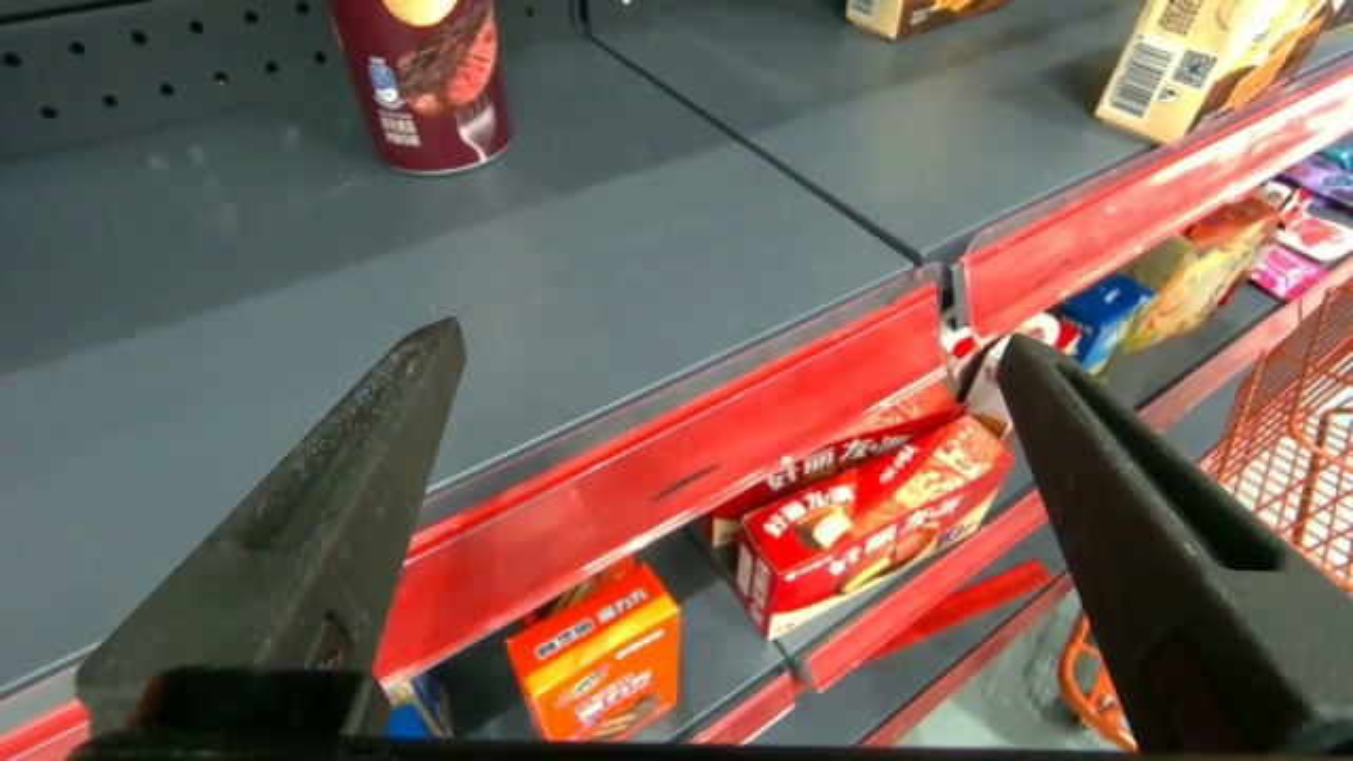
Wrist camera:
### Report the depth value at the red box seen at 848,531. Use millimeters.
534 millimeters

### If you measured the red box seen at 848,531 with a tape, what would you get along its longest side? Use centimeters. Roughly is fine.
25 centimeters

